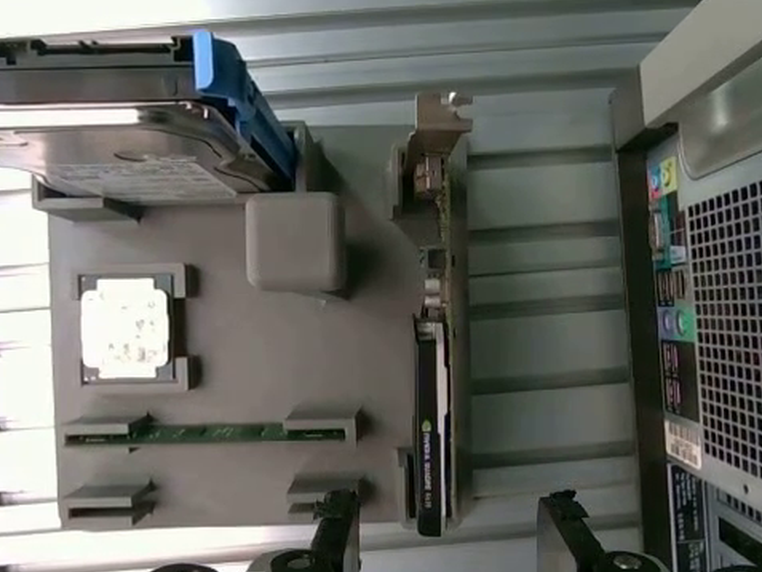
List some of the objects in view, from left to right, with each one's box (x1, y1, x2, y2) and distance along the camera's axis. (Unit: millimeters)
1. gray plastic block: [32, 181, 142, 224], 286 mm
2. gray mounting board: [50, 126, 423, 527], 329 mm
3. gray plastic block: [61, 481, 153, 529], 303 mm
4. gray plastic block: [62, 415, 150, 439], 302 mm
5. green RAM stick: [67, 423, 345, 446], 310 mm
6. gray plastic block: [246, 192, 347, 294], 188 mm
7. gray plastic block: [283, 406, 361, 447], 310 mm
8. gray plastic block: [284, 121, 327, 192], 301 mm
9. gray plastic block: [286, 475, 363, 522], 310 mm
10. gray plastic block: [395, 447, 415, 529], 309 mm

